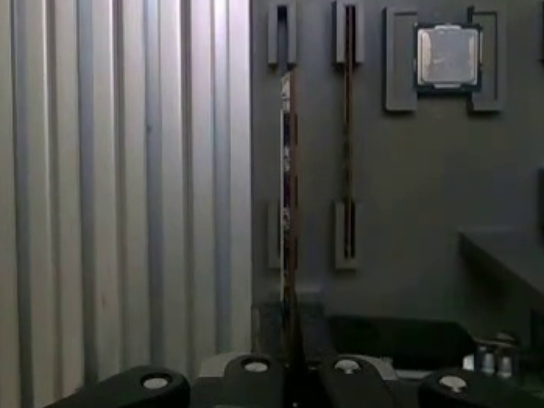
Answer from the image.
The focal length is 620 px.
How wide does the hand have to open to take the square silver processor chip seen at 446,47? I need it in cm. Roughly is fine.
3 centimeters
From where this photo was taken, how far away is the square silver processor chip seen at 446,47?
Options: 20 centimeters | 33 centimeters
33 centimeters
